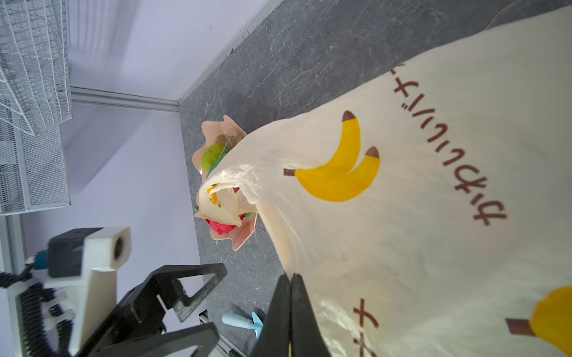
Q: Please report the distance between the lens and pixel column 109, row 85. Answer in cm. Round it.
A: 57 centimetres
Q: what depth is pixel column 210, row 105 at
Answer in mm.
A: 537 millimetres
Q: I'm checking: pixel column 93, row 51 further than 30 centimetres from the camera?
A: yep
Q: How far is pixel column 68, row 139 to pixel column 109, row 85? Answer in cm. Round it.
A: 17 centimetres
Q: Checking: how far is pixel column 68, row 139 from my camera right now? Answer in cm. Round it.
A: 55 centimetres
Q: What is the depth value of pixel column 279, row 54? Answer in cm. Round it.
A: 35 centimetres
